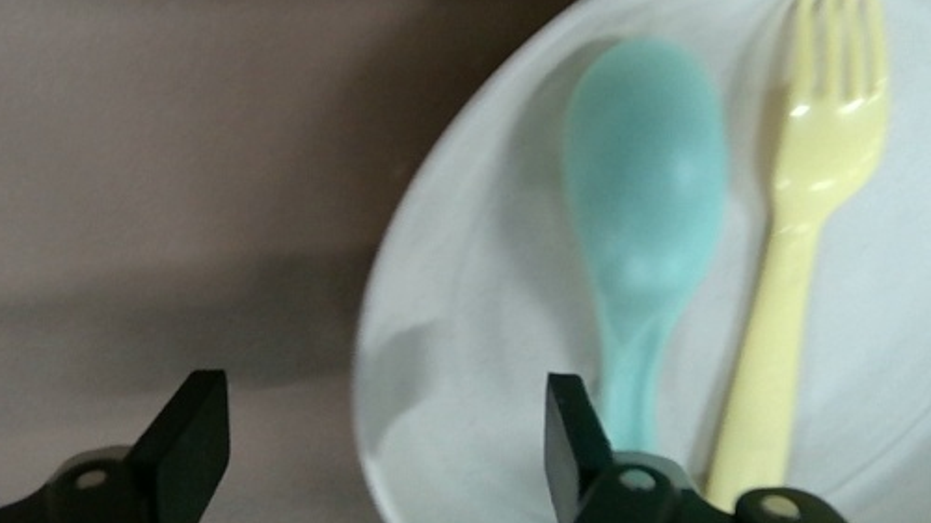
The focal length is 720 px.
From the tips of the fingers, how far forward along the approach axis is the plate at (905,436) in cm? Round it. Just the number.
4
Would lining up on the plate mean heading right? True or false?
True
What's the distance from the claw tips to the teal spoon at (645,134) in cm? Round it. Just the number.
9
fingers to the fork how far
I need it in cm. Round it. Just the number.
13
